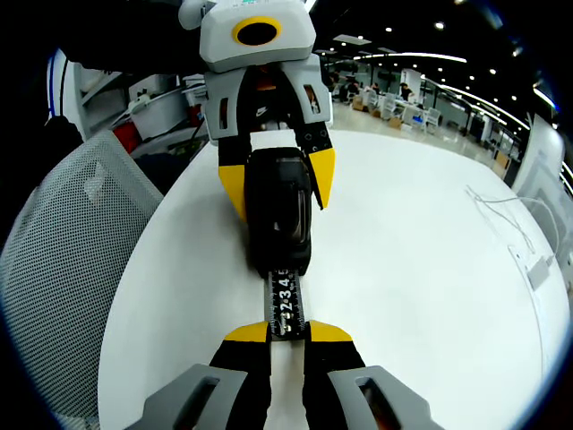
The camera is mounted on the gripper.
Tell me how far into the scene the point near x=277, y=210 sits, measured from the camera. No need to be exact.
Roughly 5 in.
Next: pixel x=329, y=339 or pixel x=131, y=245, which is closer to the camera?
Pixel x=329, y=339 is closer to the camera.
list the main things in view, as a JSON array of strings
["tape measure", "two grippers with black and yellow fingertips", "white table", "grey mesh chair back", "white cable", "storage bins", "ceiling lights"]
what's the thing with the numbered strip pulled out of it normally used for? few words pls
measuring lengths
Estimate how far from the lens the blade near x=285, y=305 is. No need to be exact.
That's 5 in.
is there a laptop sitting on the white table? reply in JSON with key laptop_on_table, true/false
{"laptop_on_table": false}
